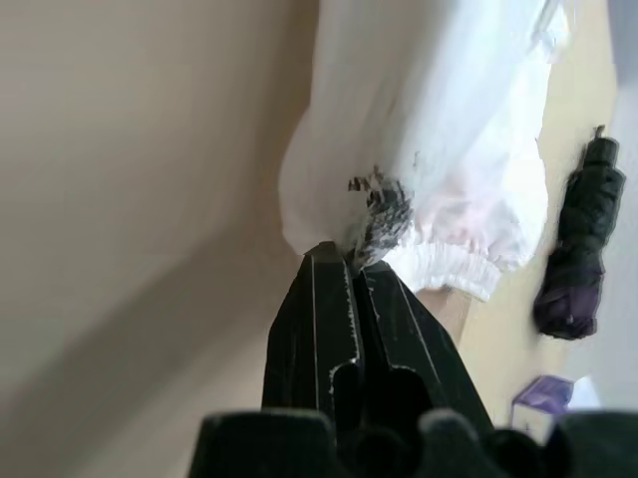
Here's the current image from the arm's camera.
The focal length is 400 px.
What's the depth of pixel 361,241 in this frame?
It's 0.074 m away.

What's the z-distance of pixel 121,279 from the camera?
It's 0.100 m away.

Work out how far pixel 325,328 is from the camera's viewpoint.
The camera is 0.062 m from pixel 325,328.

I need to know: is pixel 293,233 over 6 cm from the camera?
Yes

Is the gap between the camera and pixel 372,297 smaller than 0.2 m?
Yes

